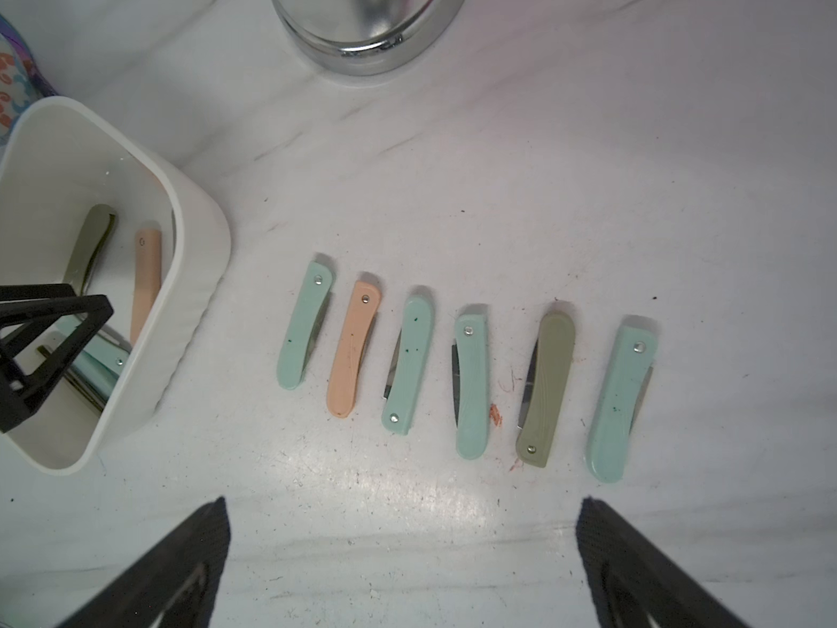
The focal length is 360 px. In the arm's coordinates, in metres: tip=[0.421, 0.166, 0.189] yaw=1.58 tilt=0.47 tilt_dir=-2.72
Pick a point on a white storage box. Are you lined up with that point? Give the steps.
White storage box: at (74, 165)
Spot straight below the gripper: (449, 384)
Error right in the image ≈ -0.300 m
Error up in the image ≈ 0.158 m
Image right, in the arm's axes = (cos(yaw), sin(yaw)) = (cos(1.58), sin(1.58)) = (-0.009, 1.000)
Image up, in the arm's axes = (-sin(yaw), cos(yaw)) = (-1.000, -0.009)
Move = error right × image right + error up × image up = -0.300 × (-0.009, 1.000) + 0.158 × (-1.000, -0.009) = (-0.155, -0.301) m
New position = tip + move = (0.421, 0.166) + (-0.155, -0.301) = (0.266, -0.135) m
Length of the move = √((-0.155)² + (-0.301)²) = 0.339 m
Lined up (within 0.02 m)? 0.339 ≥ 0.02, so no
